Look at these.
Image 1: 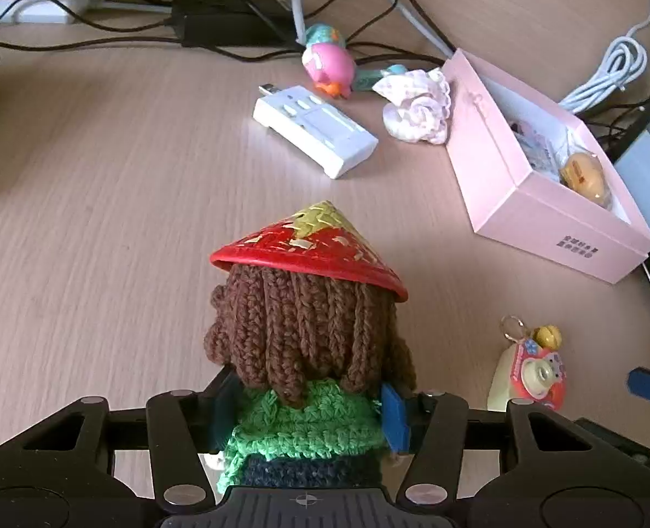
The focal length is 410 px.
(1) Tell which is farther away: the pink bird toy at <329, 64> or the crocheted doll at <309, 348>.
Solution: pink bird toy
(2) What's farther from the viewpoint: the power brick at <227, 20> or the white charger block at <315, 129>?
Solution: power brick
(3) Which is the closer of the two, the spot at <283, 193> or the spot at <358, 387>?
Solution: spot at <358, 387>
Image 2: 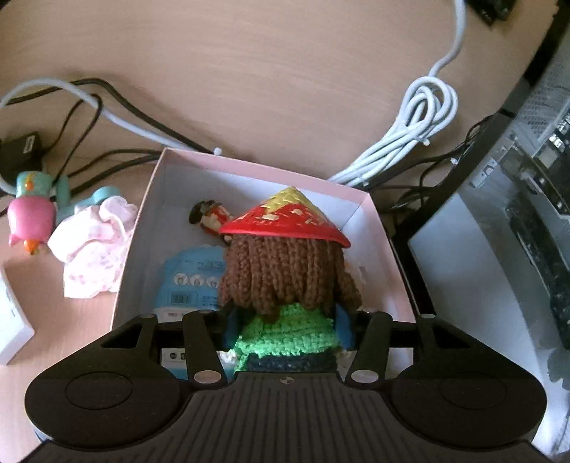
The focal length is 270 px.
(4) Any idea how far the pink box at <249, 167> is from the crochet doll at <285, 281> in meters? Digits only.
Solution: 0.122
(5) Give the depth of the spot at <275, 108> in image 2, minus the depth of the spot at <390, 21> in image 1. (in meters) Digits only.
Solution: -0.143
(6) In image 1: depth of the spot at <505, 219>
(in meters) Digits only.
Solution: 0.268
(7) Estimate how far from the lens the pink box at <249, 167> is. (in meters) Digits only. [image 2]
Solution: 0.208
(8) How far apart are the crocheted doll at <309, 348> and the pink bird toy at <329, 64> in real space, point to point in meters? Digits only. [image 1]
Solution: 0.261
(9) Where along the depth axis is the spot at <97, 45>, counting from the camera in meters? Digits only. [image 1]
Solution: 0.269
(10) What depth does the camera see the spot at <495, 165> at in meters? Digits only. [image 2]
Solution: 0.212
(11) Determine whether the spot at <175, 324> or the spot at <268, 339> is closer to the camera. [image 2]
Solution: spot at <175, 324>
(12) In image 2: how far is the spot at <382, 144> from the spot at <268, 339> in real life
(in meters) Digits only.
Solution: 0.224
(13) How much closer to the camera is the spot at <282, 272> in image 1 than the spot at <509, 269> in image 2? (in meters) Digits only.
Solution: 0.045
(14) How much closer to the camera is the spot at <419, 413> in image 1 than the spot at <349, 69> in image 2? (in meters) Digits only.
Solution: 0.104
